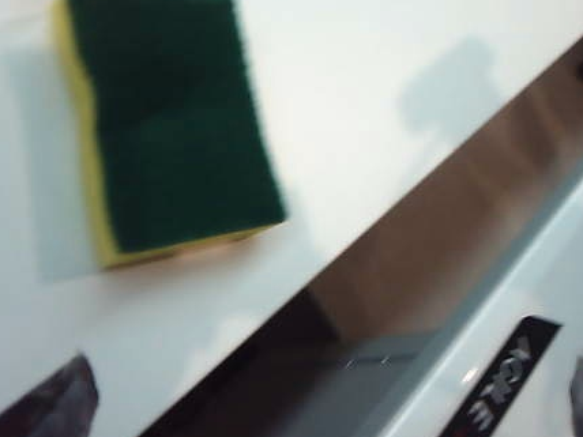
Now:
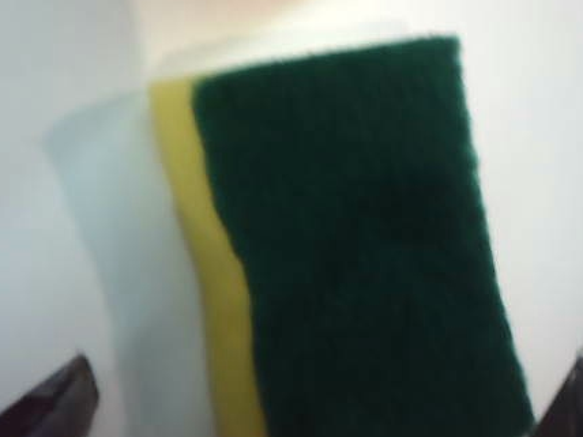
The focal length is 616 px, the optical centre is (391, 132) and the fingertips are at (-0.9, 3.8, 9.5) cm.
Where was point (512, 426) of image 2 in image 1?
[267, 215]
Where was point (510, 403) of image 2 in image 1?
[266, 202]
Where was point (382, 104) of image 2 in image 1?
[181, 22]
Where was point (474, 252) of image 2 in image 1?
[246, 114]
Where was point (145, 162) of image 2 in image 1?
[46, 49]
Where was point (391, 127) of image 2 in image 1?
[187, 35]
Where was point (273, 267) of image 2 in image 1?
[109, 86]
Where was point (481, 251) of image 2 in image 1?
[250, 114]
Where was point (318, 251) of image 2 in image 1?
[137, 86]
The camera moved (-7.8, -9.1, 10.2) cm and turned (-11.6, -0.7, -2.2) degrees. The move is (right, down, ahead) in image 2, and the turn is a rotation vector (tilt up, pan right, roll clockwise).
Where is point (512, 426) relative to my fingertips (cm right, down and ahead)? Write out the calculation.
Same point in image 1: (267, 215)
Lens distortion: small
Without the rotation = (267, 215) rotated by (11.6, 0.7, 2.2) degrees = (275, 85)
Parallax in y = 85 − 426 = -341 px
Pixels from centre = 85 − 132 = -47 px
Depth = (focal length × move down − pixels from centre × move ahead) ÷ parallax = (616 × (-9.1) − (-47) × 10.2) ÷ (-341) = (-5605.6 − (-479.4)) ÷ (-341) = -5126.2 ÷ (-341) = 15.0 cm
Right of the camera = (x − centre x) × depth ÷ focal length = (512 − 391) × 15.0 ÷ 616 = 2.9 cm
Down from the camera = (y − centre y) × depth ÷ focal length = (426 − 132) × 15.0 ÷ 616 = 7.2 cm
Offset = (right, down, depth) − fingertips = (2.9, 7.2, 15.0) − (-0.9, 3.8, 9.5) = (3.8, 3.4, 5.5) cm
Between the fingers? no
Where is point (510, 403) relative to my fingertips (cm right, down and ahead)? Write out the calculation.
Same point in image 1: (266, 202)
Lens distortion: small
Without the rotation = (266, 202) rotated by (11.6, 0.7, 2.2) degrees = (274, 72)
Parallax in y = 72 − 403 = -331 px
Pixels from centre = 72 − 132 = -60 px
Depth = (focal length × move down − pixels from centre × move ahead) ÷ parallax = (616 × (-9.1) − (-60) × 10.2) ÷ (-331) = (-5605.6 − (-612)) ÷ (-331) = -4993.6 ÷ (-331) = 15.1 cm
Right of the camera = (x − centre x) × depth ÷ focal length = (510 − 391) × 15.1 ÷ 616 = 2.9 cm
Down from the camera = (y − centre y) × depth ÷ focal length = (403 − 132) × 15.1 ÷ 616 = 6.6 cm
Offset = (right, down, depth) − fingertips = (2.9, 6.6, 15.1) − (-0.9, 3.8, 9.5) = (3.8, 2.8, 5.6) cm
Between the fingers? no
